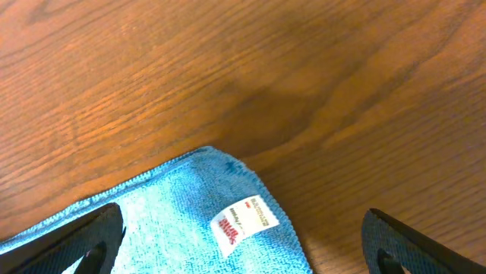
Operator: Let me know the depth of the cloth at pixel [171, 200]. A rough figure will do. Reply in plain English.
Robot: Roughly 15 cm.
Operator: Let me know the depth of the white tag at pixel [247, 217]. A rough figure will do. Reply in plain English.
Robot: Roughly 13 cm.
Operator: how much do we shift the wrist sideways to center the fingers on the cloth at pixel [171, 200]
A rough figure will do. Reply in plain English.
Robot: 4 cm to the left, more or less.
Operator: Hey, is the hand aimed at the white tag at pixel [247, 217] to within about 4 cm?
Robot: yes
